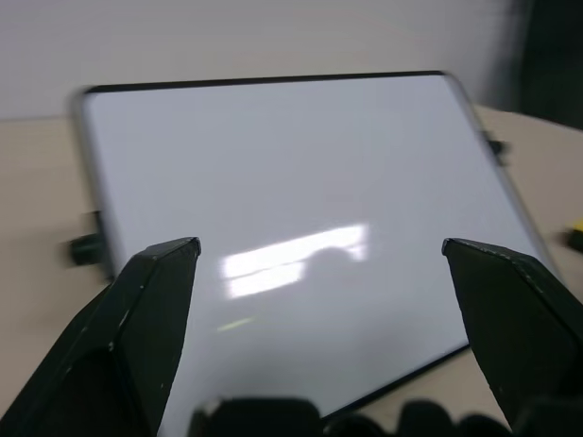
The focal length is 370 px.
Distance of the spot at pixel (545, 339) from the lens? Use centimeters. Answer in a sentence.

The spot at pixel (545, 339) lies at roughly 6.5 cm from the camera.

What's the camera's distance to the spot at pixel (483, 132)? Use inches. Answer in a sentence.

Measured from the camera, the spot at pixel (483, 132) is 11.4 in away.

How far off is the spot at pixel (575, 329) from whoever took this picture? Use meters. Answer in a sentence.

In this image, the depth of the spot at pixel (575, 329) is roughly 0.060 m.

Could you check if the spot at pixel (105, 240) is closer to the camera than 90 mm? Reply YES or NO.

NO.

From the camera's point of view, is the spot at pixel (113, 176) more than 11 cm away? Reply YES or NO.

YES.

